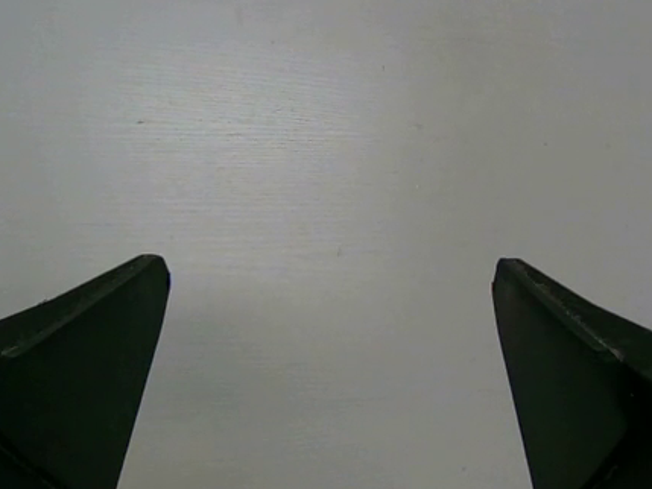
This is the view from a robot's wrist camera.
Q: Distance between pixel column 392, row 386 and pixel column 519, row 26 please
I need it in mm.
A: About 322 mm
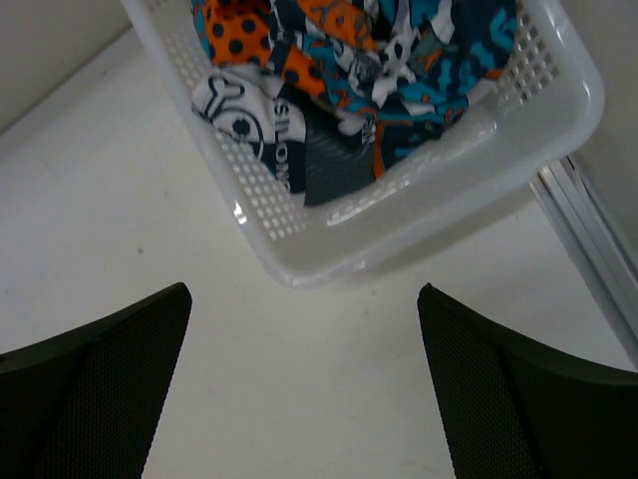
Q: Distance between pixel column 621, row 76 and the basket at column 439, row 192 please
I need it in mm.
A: About 168 mm
